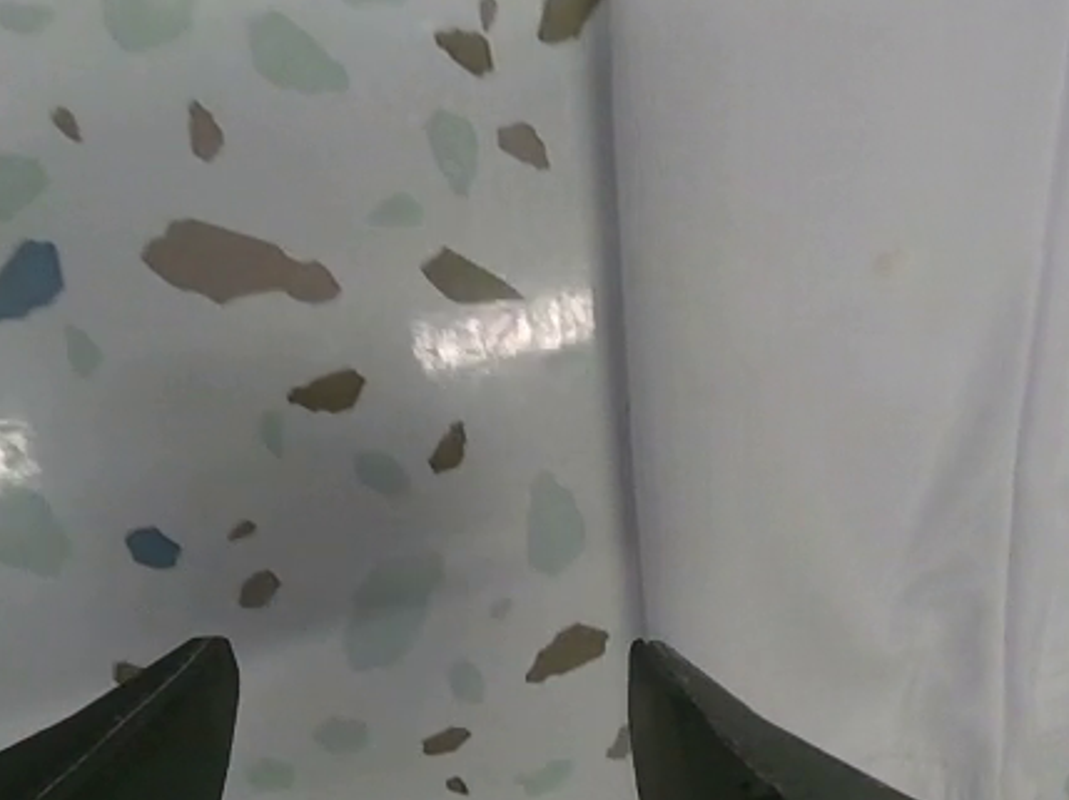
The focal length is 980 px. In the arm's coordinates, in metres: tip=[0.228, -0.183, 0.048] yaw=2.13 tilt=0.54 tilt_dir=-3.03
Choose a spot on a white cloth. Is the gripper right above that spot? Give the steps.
White cloth: pixel (923, 120)
Spot straight below the gripper: (383, 554)
Error right in the image ≈ 0.105 m
Error up in the image ≈ 0.078 m
Image right, in the arm's axes = (cos(yaw), sin(yaw)) = (cos(2.13), sin(2.13)) = (-0.531, 0.848)
Image up, in the arm's axes = (-sin(yaw), cos(yaw)) = (-0.848, -0.531)
Move = error right * image right + error up * image up = 0.105 * (-0.531, 0.848) + 0.078 * (-0.848, -0.531) = (-0.122, 0.048) m
Goal = tip + move = (0.228, -0.183) + (-0.122, 0.048) = (0.106, -0.135) m
Length of the move = sqrt((-0.122)^2 + 0.048^2) = 0.131 m
Lined up (within 0.02 m)? 0.131 >= 0.02, so no
